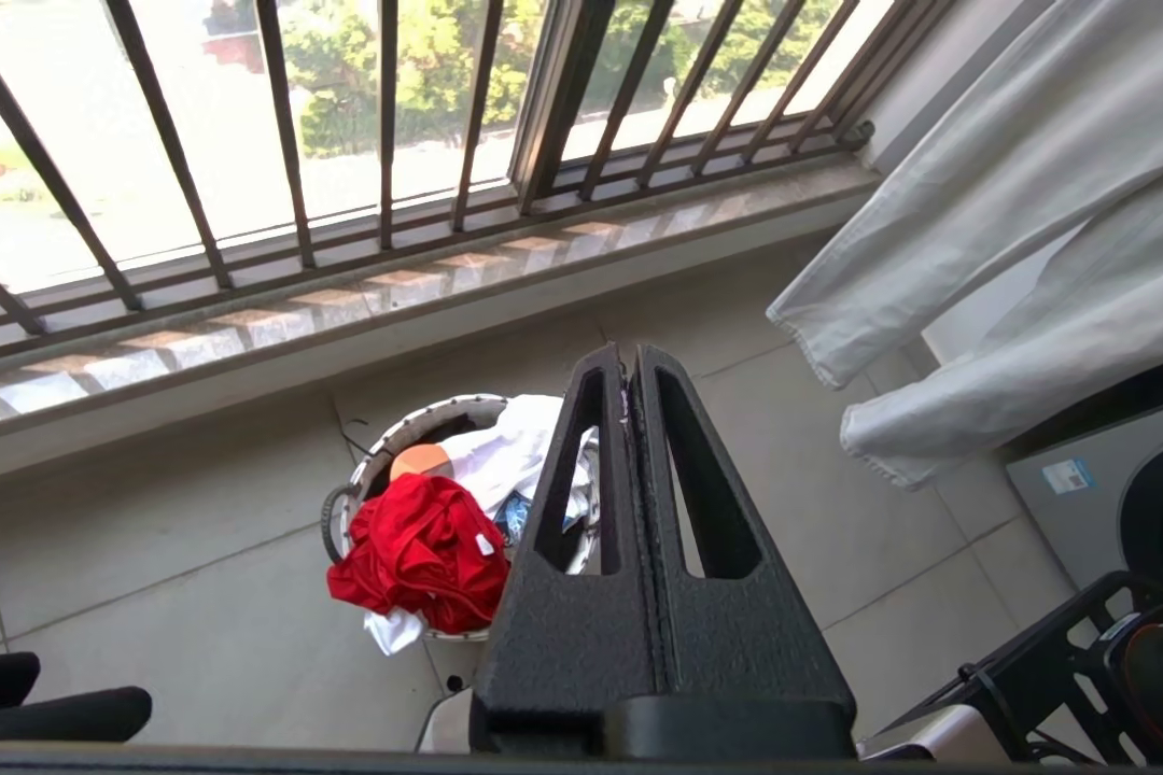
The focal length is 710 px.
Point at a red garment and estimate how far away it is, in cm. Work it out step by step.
Pixel: (417, 566)
Opposite edges: (406, 608), (449, 479)
Apparent span = sqrt((449 - 406)^2 + (608 - 479)^2) = 136 px
Actual span ≈ 18.4 cm
Depth = focal length * actual span / apparent span = 710 * 18.4 / 136 = 96.1 cm
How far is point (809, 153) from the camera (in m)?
1.57
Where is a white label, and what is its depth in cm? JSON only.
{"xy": [1067, 477], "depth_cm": 157.4}
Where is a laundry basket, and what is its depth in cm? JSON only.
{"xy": [470, 410], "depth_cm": 113.5}
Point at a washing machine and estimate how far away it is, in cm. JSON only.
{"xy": [1135, 491], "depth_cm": 141.1}
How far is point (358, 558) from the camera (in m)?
0.95
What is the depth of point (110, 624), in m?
1.21
